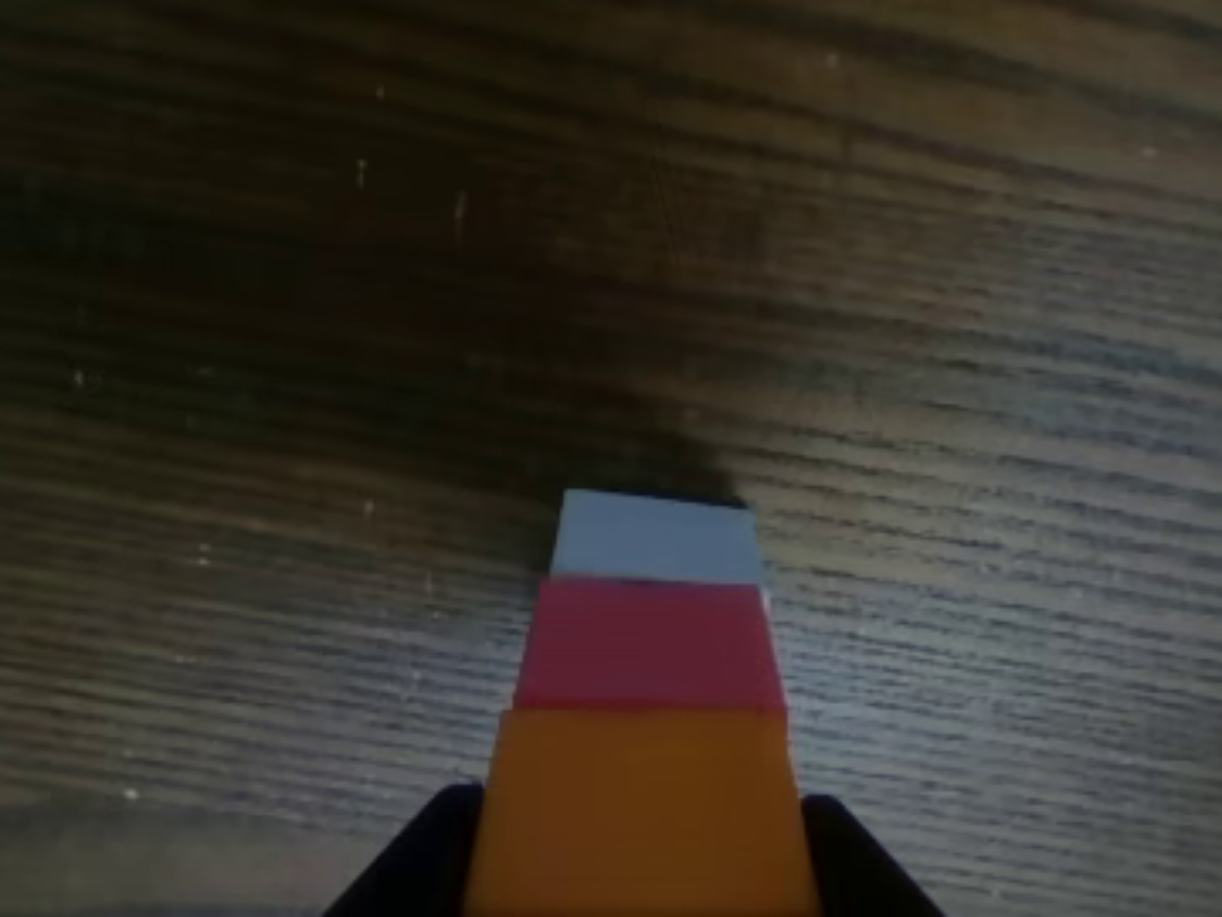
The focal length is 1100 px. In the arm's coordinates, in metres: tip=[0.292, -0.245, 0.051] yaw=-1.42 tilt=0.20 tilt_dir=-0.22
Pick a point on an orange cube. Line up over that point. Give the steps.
Orange cube: at (633, 877)
Spot straight below the gripper: (626, 858)
Offset right in the image ≈ 0.001 m
Offset up in the image ≈ 0.011 m
Image right, in the arm's axes = (cos(yaw), sin(yaw)) = (cos(-1.42), sin(-1.42)) = (0.150, -0.989)
Image up, in the arm's axes = (-sin(yaw), cos(yaw)) = (0.989, 0.150)
Move = offset right · image right + offset up · image up = 0.001 · (0.150, -0.989) + 0.011 · (0.989, 0.150) = (0.011, 0.001) m
Target = tip + move = (0.292, -0.245) + (0.011, 0.001) = (0.303, -0.244) m
Length of the move = √(0.011² + 0.001²) = 0.011 m
Lined up before moving (within 0.02 m)? 0.011 < 0.02, so yes
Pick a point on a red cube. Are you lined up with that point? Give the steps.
Red cube: at (650, 653)
Spot straight below the gripper: (626, 858)
Offset right in the image ≈ 0.003 m
Offset up in the image ≈ 0.012 m
Image right, in the arm's axes = (cos(yaw), sin(yaw)) = (cos(-1.42), sin(-1.42)) = (0.150, -0.989)
Image up, in the arm's axes = (-sin(yaw), cos(yaw)) = (0.989, 0.150)
Move = offset right · image right + offset up · image up = 0.003 · (0.150, -0.989) + 0.012 · (0.989, 0.150) = (0.012, -0.001) m
Target = tip + move = (0.292, -0.245) + (0.012, -0.001) = (0.304, -0.246) m
Length of the move = √(0.012² + (-0.001)²) = 0.012 m
Lined up (within 0.02 m)? 0.012 < 0.02, so yes
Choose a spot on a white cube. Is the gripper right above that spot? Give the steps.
White cube: at (663, 538)
Spot straight below the gripper: (626, 858)
Offset right in the image ≈ 0.005 m
Offset up in the image ≈ 0.011 m
Image right, in the arm's axes = (cos(yaw), sin(yaw)) = (cos(-1.42), sin(-1.42)) = (0.150, -0.989)
Image up, in the arm's axes = (-sin(yaw), cos(yaw)) = (0.989, 0.150)
Move = offset right · image right + offset up · image up = 0.005 · (0.150, -0.989) + 0.011 · (0.989, 0.150) = (0.012, -0.003) m
Target = tip + move = (0.292, -0.245) + (0.012, -0.003) = (0.304, -0.248) m
Length of the move = √(0.012² + (-0.003)²) = 0.012 m
Lined up (within 0.02 m)? 0.012 < 0.02, so yes
